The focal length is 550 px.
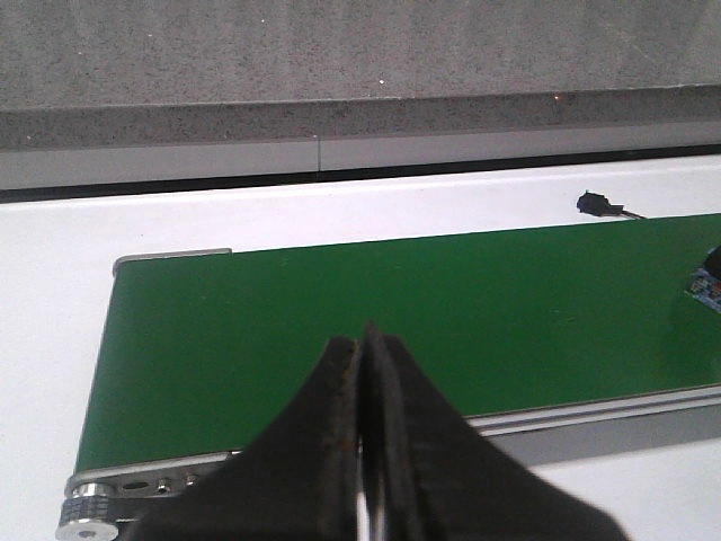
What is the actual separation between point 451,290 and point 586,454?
138 millimetres

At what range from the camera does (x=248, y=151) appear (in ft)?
1.80

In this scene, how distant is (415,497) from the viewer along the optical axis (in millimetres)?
66

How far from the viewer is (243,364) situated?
32.8 centimetres

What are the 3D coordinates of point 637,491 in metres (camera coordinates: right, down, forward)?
(0.172, 0.154, 0.348)

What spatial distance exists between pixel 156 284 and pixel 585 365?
0.911 ft

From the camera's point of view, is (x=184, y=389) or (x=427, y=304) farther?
(x=427, y=304)

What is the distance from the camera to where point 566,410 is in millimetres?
317

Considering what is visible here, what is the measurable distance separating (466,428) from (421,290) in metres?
0.30

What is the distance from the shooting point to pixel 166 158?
0.54m

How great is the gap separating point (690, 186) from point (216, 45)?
52.6 centimetres

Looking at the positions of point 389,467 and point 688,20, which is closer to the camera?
point 389,467

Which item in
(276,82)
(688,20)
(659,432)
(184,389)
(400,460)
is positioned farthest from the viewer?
(688,20)

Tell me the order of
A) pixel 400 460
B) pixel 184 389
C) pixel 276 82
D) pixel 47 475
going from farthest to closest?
pixel 276 82
pixel 47 475
pixel 184 389
pixel 400 460

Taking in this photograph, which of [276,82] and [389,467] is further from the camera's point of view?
[276,82]

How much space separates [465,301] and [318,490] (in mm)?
318

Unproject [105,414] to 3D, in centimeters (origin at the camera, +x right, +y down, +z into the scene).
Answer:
(-13.8, 9.1, 30.1)

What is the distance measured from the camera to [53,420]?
0.37 meters

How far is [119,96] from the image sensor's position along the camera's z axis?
497 millimetres

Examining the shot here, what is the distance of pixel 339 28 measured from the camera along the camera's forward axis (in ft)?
2.08

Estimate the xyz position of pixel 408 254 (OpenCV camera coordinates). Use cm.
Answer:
(3.4, 0.6, 40.2)

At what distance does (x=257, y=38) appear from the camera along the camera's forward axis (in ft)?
1.98
